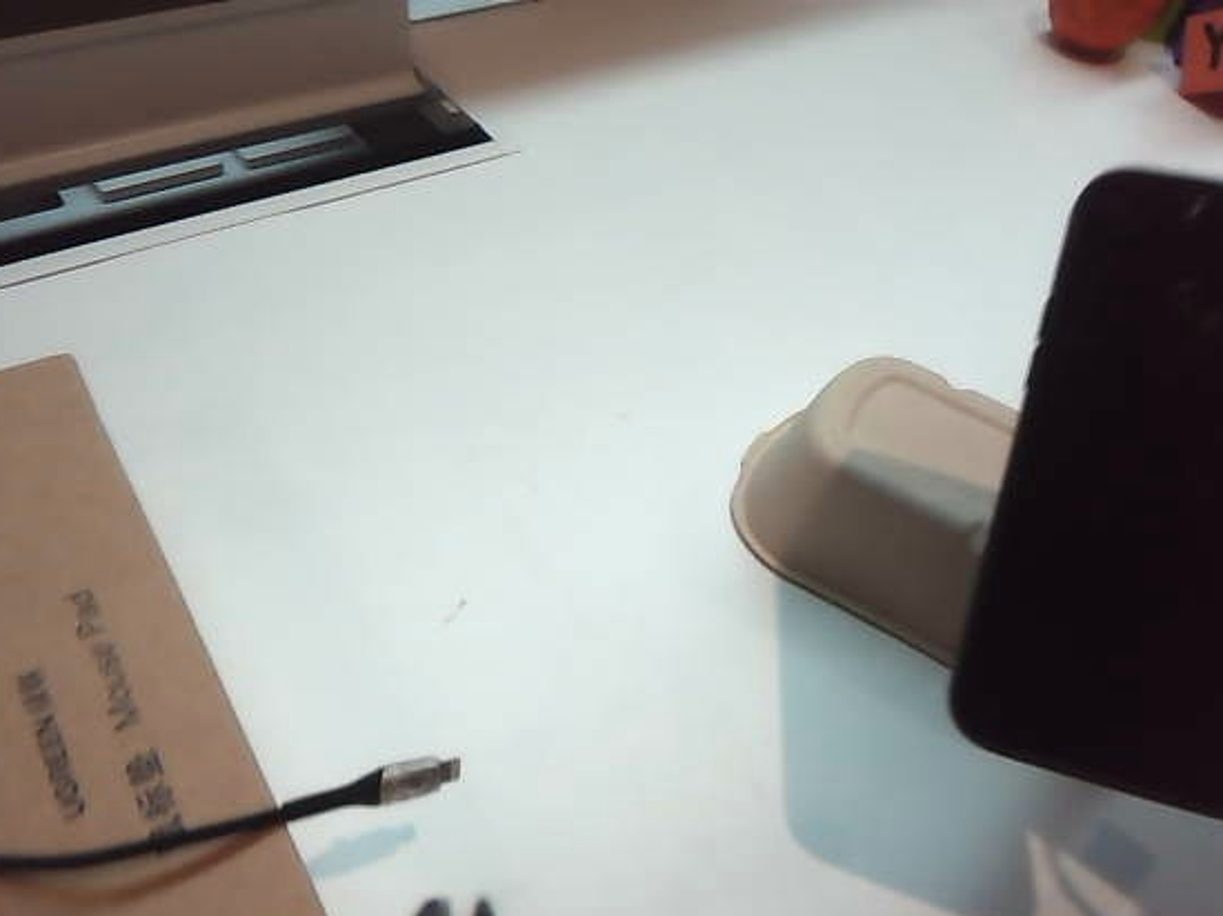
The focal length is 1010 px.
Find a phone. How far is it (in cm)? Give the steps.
Position in the image: (1104, 656)
Edges: (1100, 178), (1100, 783)
Size in the image = 783 − 178 = 605 px
True size ≈ 16.1 cm
Depth = focal length × true size / size in the image = 1010 × 16.1 / 605 = 26.9 cm
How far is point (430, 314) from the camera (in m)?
0.487
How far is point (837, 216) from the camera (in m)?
0.578
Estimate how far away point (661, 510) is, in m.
0.424
